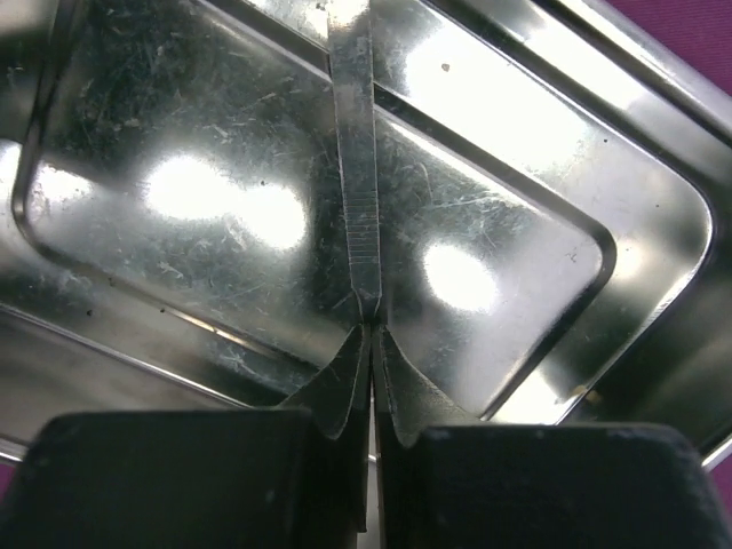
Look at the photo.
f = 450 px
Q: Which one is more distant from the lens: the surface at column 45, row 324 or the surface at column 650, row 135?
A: the surface at column 45, row 324
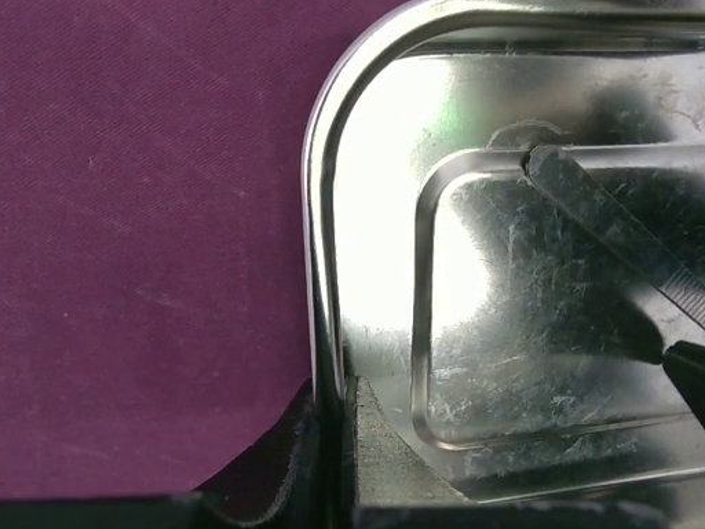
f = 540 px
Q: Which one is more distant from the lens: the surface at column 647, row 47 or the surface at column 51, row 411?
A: the surface at column 51, row 411
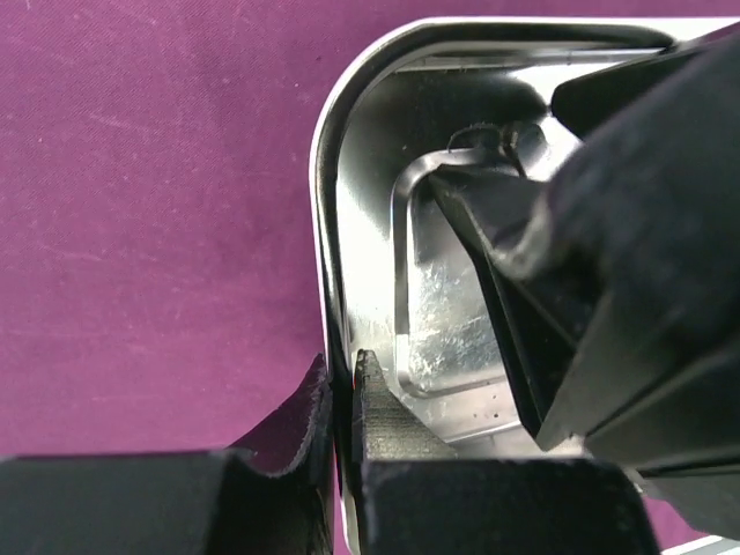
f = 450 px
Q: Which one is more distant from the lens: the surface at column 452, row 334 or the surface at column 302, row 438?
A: the surface at column 452, row 334
